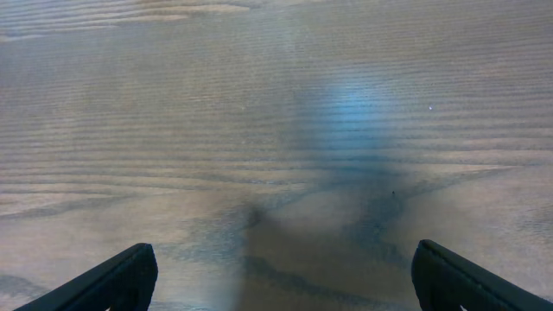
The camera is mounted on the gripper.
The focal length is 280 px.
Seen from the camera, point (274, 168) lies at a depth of 19.7 centimeters.
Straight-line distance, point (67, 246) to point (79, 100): 13.1 centimeters.
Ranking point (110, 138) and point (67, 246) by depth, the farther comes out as point (110, 138).
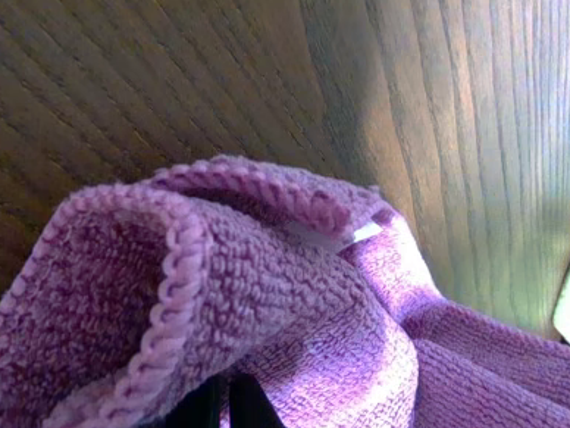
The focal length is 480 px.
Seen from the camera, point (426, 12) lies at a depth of 12.2 centimeters.
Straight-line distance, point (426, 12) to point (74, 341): 10.9 centimeters.
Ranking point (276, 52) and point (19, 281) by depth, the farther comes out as point (276, 52).
